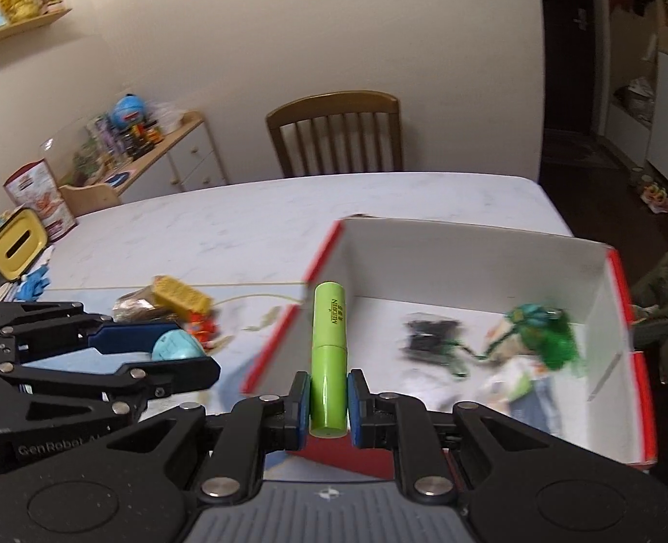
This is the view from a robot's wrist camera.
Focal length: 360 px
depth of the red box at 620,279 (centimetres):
23.8
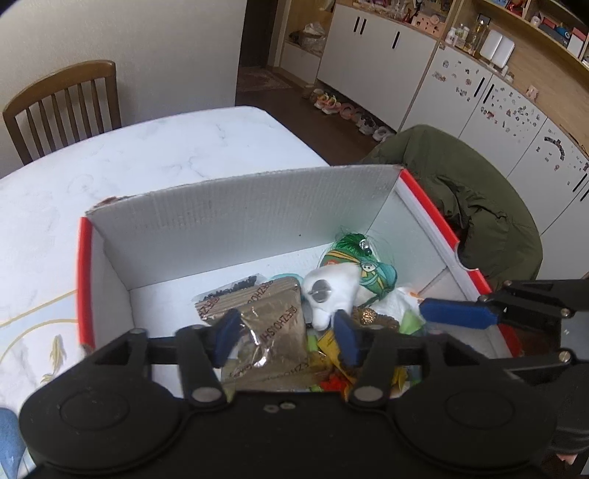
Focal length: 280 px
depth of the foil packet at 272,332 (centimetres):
17.9
